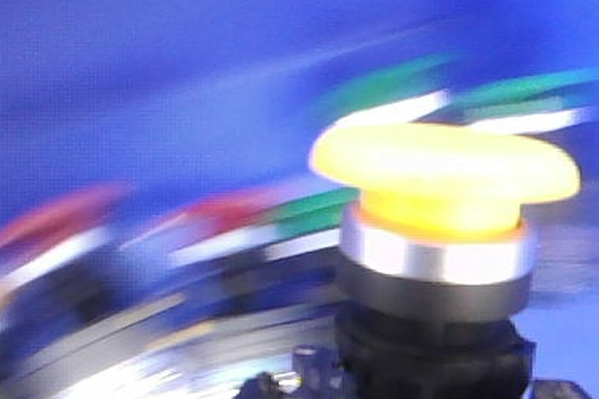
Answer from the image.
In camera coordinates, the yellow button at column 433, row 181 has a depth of 4 inches.
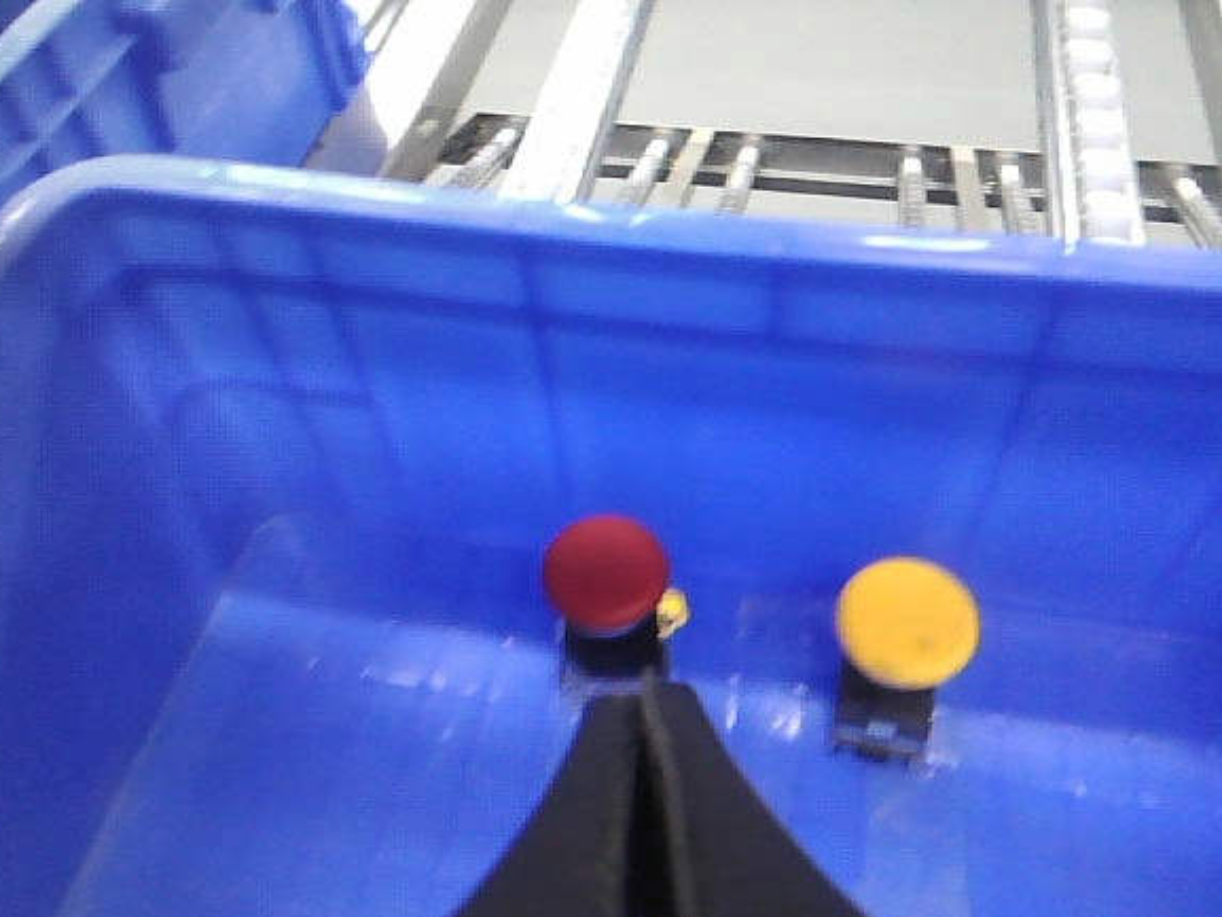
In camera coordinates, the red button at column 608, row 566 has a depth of 12 inches.
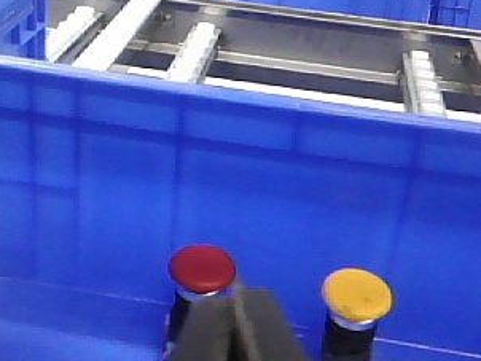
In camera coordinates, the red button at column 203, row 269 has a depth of 17 inches.
